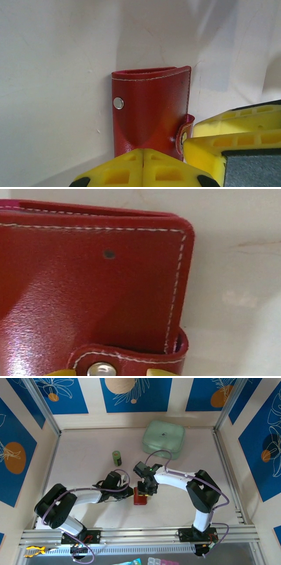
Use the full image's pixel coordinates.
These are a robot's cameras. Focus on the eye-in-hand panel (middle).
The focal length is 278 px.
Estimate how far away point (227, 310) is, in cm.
10.1
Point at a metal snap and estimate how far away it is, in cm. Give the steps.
Location: (101, 374)
Opposite edges: (86, 373), (116, 373)
Apparent span = 116 − 86 = 30 px
True span ≈ 1.0 cm
Distance from the camera = focal length × true span / apparent span = 278 × 1.0 / 30 = 9.3 cm
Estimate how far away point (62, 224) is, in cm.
7.9
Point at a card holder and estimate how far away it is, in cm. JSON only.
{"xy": [81, 306], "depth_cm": 8.9}
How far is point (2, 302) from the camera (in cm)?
9.3
